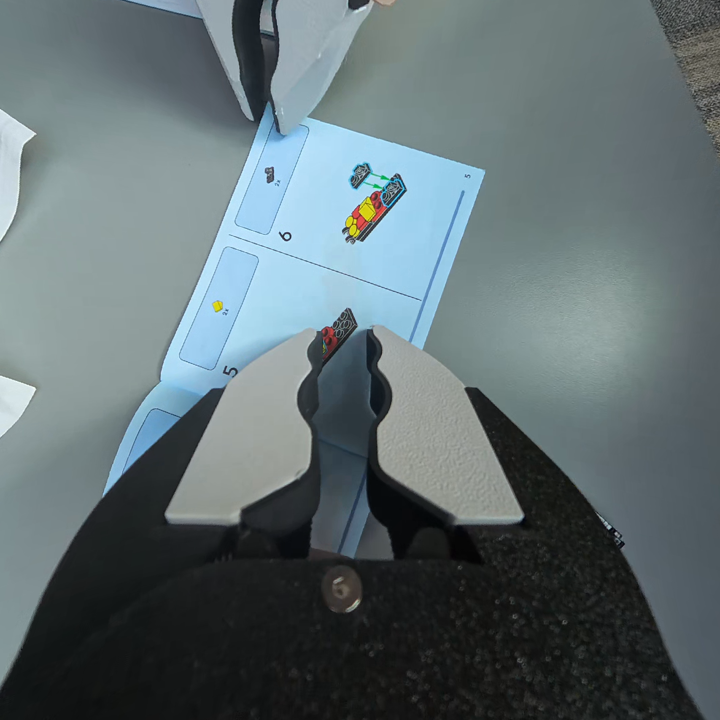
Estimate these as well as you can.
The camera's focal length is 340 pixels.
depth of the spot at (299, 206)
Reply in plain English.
It's roughly 151 millimetres from the lens.
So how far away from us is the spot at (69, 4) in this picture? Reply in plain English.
Close to 156 millimetres.
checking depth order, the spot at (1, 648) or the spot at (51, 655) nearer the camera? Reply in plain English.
It looks like the spot at (51, 655) is nearer.
